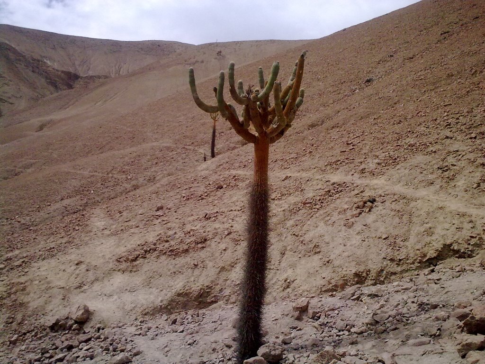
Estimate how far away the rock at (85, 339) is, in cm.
527.3
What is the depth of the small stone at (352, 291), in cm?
484.8
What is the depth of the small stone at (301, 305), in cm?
480.5
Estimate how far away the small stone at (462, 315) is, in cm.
356.1
